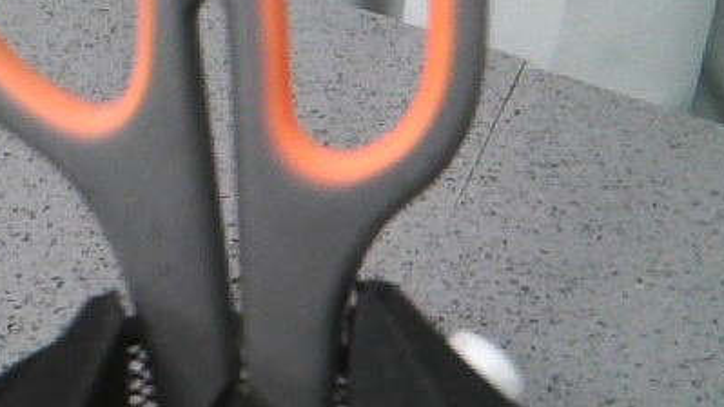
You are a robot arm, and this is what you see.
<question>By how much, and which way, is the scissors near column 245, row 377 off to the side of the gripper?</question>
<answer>0.1 cm left</answer>
